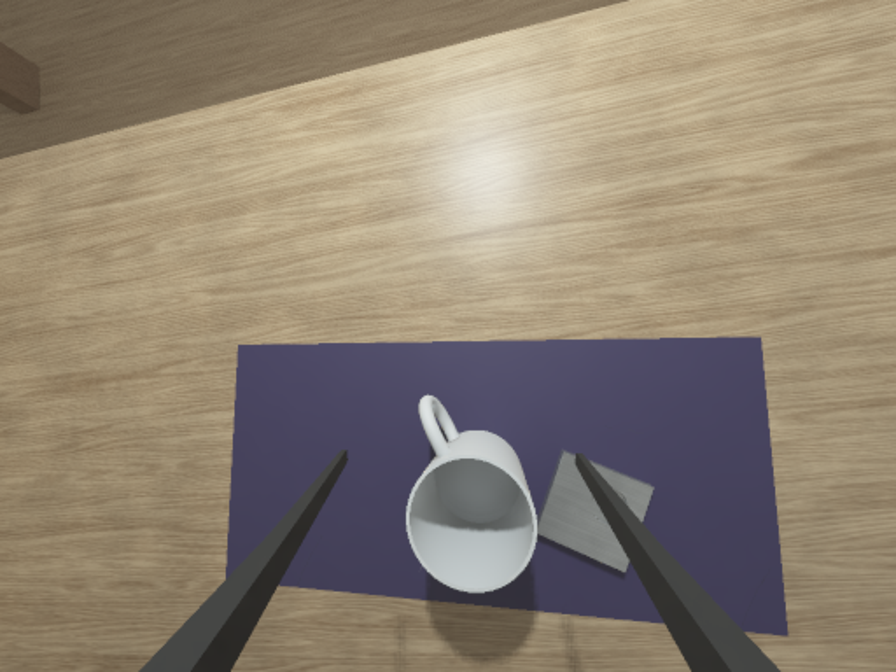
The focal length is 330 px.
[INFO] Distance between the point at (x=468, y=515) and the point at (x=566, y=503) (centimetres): 8.3 cm
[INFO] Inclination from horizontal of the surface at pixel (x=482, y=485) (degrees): 0 degrees
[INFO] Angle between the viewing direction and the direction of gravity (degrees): 10 degrees
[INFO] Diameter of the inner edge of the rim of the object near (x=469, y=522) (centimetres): 7.7 cm
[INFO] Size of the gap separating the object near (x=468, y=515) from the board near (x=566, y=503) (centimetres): 2.0 cm
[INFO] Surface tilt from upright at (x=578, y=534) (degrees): 90 degrees
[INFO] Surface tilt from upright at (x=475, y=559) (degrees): 1 degree
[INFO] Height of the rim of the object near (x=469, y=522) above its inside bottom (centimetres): 8.1 cm
